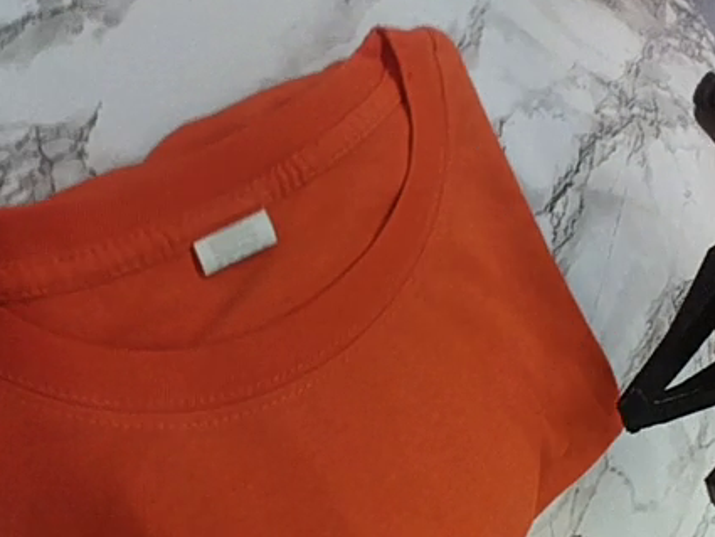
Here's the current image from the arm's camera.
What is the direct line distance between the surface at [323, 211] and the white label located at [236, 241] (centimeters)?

3.4 cm

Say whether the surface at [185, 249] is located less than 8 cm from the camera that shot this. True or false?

false

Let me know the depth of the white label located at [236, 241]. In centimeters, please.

17.6 cm

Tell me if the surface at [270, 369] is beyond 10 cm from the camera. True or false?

true

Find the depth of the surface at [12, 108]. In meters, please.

0.176 m

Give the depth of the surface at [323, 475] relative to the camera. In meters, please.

0.163 m

